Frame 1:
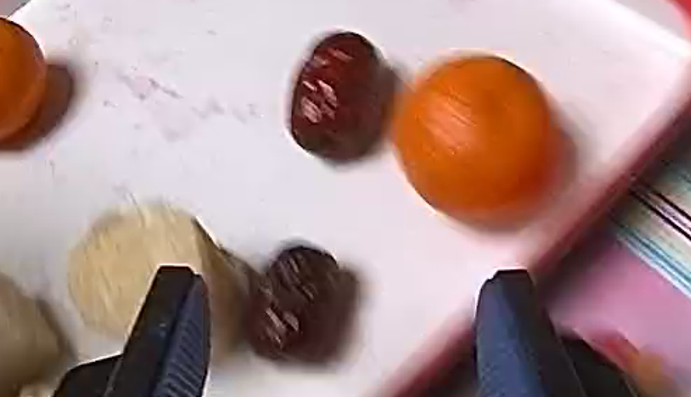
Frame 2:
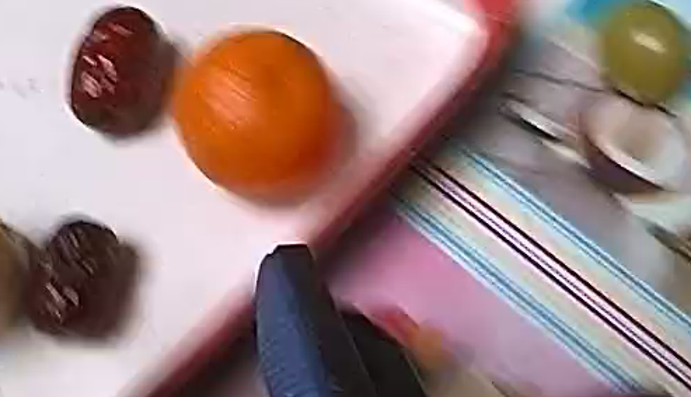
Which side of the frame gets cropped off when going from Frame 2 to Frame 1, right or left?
right
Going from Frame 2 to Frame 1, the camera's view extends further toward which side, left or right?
left
